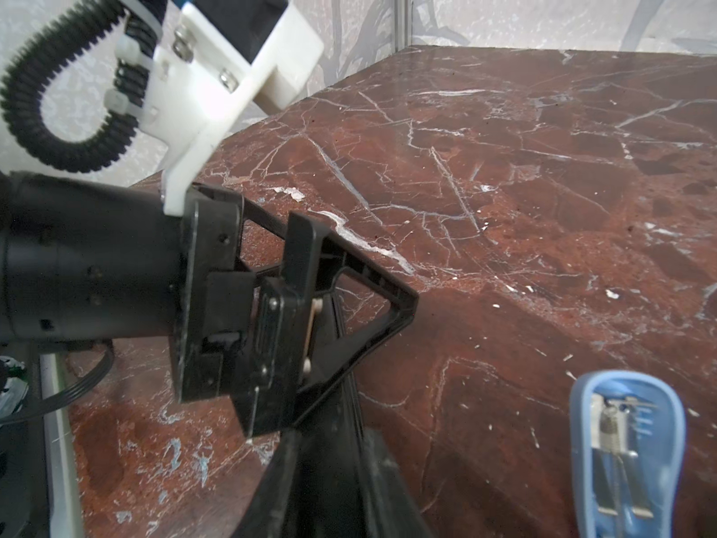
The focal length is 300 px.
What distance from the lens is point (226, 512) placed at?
137mm

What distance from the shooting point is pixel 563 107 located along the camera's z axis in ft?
1.197

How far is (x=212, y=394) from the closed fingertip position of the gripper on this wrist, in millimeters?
41

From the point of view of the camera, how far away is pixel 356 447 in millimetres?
88

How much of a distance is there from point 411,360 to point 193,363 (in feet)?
0.402

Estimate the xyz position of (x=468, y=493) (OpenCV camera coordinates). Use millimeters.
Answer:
(47, 91, 136)

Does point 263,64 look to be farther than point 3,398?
No

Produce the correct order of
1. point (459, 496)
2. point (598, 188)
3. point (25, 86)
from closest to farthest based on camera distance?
1. point (25, 86)
2. point (459, 496)
3. point (598, 188)

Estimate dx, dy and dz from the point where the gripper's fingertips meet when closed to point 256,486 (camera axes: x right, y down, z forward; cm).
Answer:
(-3.9, 4.8, 5.0)

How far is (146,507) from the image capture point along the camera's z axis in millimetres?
140

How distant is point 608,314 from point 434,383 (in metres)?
0.108

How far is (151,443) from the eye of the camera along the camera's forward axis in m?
0.160

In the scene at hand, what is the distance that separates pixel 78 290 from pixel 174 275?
2.8 centimetres

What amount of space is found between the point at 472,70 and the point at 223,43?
19.38 inches

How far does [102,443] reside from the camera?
0.162 metres

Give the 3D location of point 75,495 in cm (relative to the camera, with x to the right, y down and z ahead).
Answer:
(-15.1, 11.3, 14.5)

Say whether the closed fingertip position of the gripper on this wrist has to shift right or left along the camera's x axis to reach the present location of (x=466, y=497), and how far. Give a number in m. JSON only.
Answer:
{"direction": "right", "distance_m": 0.057}

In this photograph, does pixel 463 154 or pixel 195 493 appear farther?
pixel 463 154

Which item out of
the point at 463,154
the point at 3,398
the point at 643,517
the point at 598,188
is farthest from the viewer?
the point at 463,154

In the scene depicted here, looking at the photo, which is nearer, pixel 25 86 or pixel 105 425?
pixel 25 86

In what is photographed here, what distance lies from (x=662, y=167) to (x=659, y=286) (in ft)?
0.435

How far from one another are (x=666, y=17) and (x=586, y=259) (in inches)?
17.63

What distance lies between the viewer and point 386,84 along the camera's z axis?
50.6 cm

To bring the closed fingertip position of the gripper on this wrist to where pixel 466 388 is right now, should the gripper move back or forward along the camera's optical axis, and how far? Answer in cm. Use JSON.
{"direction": "forward", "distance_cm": 7.3}

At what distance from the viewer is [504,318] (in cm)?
19.3

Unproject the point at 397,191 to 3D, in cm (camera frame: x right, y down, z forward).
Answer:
(3.5, -6.9, 29.6)

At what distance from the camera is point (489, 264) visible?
22.2 cm
